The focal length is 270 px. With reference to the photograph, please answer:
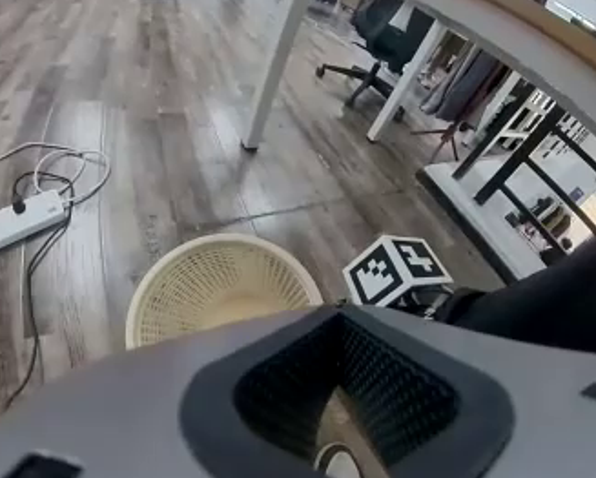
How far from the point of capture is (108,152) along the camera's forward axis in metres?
0.770

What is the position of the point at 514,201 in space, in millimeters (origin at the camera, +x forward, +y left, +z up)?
(1034, -994, 130)

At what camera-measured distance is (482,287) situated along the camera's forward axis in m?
0.988

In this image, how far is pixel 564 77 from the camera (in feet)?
0.664

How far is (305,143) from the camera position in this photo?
114.6 cm

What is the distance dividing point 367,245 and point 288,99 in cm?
91.4

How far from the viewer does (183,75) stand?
113.8cm

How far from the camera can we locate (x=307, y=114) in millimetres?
1307

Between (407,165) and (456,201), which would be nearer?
(456,201)

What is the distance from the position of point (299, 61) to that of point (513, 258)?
73.48 inches

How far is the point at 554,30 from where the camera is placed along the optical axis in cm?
17.5

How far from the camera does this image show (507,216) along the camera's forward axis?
4.084 feet

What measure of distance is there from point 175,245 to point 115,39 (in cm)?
135.5

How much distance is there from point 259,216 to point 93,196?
0.476m

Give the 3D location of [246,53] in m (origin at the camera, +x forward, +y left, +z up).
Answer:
(1.521, 0.367, 1.173)

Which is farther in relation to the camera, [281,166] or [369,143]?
[369,143]

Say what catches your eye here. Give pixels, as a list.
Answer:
- wastebasket (208, 289)

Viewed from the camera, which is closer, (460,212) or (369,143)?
(460,212)
